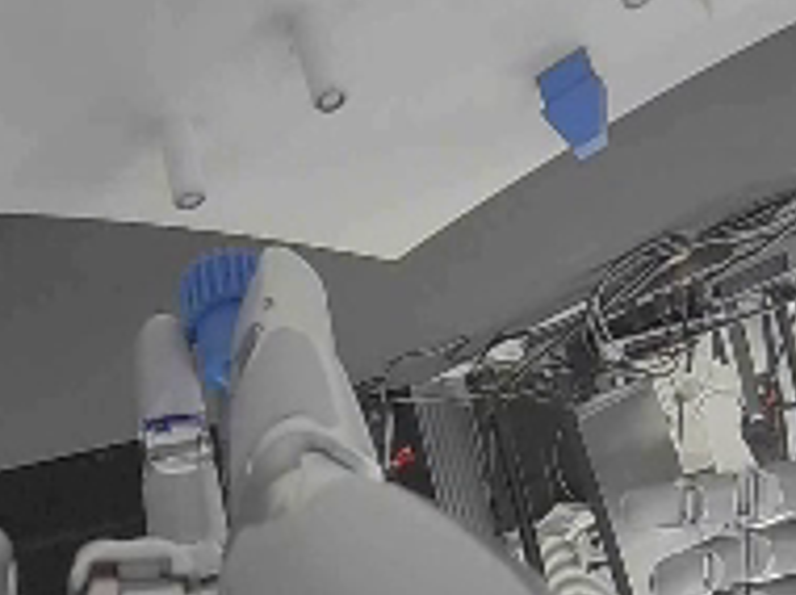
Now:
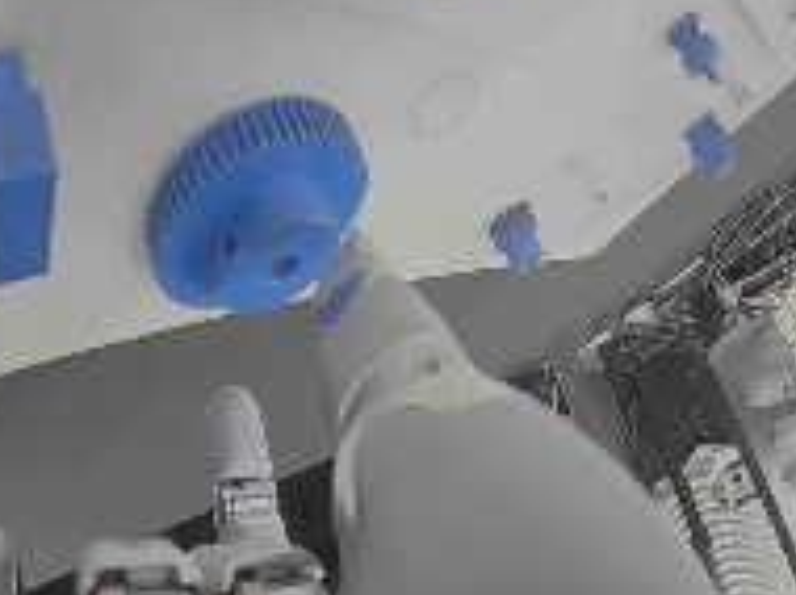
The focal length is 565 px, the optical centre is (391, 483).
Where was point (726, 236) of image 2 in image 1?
[616, 283]
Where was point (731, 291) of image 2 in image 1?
[613, 346]
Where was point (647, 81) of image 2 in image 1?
out of view
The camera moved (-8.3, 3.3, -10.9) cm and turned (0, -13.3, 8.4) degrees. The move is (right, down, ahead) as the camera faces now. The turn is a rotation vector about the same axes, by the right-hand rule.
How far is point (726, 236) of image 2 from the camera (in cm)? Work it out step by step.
Same point in image 1: (616, 283)
Lens distortion: too large to triangulate
Depth ≈ 58.1 cm
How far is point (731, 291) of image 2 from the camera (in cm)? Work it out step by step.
Same point in image 1: (613, 346)
Lens distortion: too large to triangulate
Depth ≈ 71.2 cm
